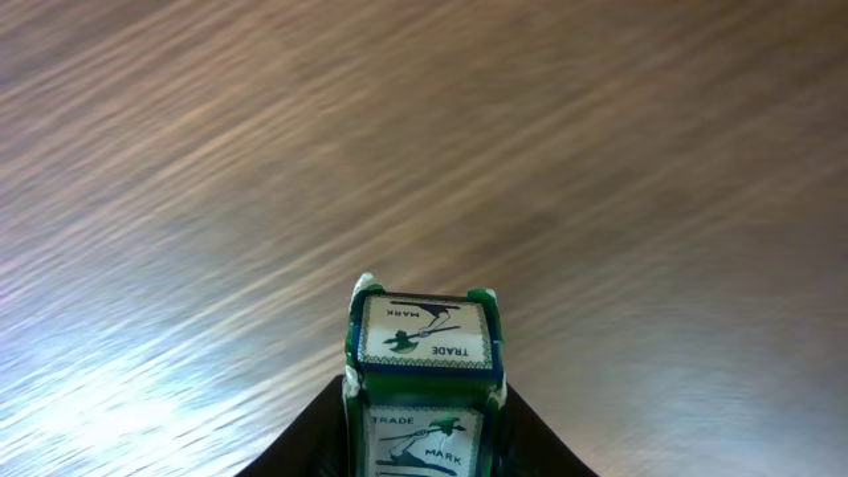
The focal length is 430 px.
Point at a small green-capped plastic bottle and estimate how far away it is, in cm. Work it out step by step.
Position in the image: (425, 382)
Endpoints: (346, 374), (504, 374)
Apparent size = 504 - 346 = 158 px
True size ≈ 2.7 cm
Distance from the camera = focal length · true size / apparent size = 430 · 2.7 / 158 = 7.3 cm
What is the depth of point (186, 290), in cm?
13.2
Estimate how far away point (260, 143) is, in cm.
13.2
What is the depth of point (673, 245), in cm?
12.9
